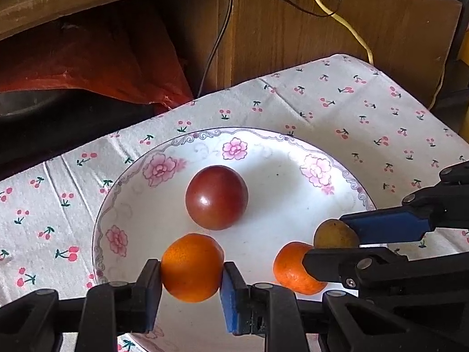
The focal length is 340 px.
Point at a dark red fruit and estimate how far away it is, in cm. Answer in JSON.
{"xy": [217, 197], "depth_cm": 20.8}
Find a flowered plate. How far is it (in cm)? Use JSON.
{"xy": [117, 202], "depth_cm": 21.9}
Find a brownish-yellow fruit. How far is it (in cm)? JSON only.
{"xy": [334, 234], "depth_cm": 15.9}
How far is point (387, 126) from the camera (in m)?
0.298
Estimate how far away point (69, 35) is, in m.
0.338
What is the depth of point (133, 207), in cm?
22.7
